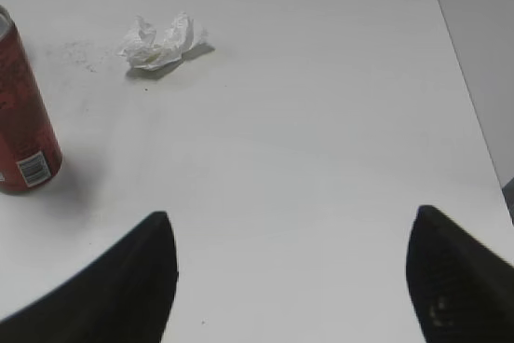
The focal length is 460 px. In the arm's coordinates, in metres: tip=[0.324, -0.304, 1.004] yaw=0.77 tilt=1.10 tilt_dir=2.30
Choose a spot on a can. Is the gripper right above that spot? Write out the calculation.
Can: at (23, 116)
Going straight down, the gripper lands: below the image
Offset right in the image ≈ -0.167 m
Offset up in the image ≈ 0.158 m
Image right, in the arm's axes = (cos(yaw), sin(yaw)) = (cos(0.77), sin(0.77)) = (0.718, 0.696)
Image up, in the arm's axes = (-sin(yaw), cos(yaw)) = (-0.696, 0.718)
Move = offset right · image right + offset up · image up = -0.167 · (0.718, 0.696) + 0.158 · (-0.696, 0.718) = (-0.230, -0.003) m
Target = tip + move = (0.324, -0.304) + (-0.230, -0.003) = (0.094, -0.307) m
Length of the move = √((-0.230)² + (-0.003)²) = 0.230 m
Lined up (within 0.02 m)? 0.230 ≥ 0.02, so no
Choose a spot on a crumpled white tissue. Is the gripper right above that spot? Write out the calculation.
Crumpled white tissue: at (167, 42)
Going straight down, the gripper lands: below the image
Offset right in the image ≈ -0.105 m
Offset up in the image ≈ 0.317 m
Image right, in the arm's axes = (cos(yaw), sin(yaw)) = (cos(0.77), sin(0.77)) = (0.718, 0.696)
Image up, in the arm's axes = (-sin(yaw), cos(yaw)) = (-0.696, 0.718)
Move = offset right · image right + offset up · image up = -0.105 · (0.718, 0.696) + 0.317 · (-0.696, 0.718) = (-0.296, 0.155) m
Target = tip + move = (0.324, -0.304) + (-0.296, 0.155) = (0.028, -0.149) m
Length of the move = √((-0.296)² + 0.155²) = 0.334 m
Lined up (within 0.02 m)? 0.334 ≥ 0.02, so no
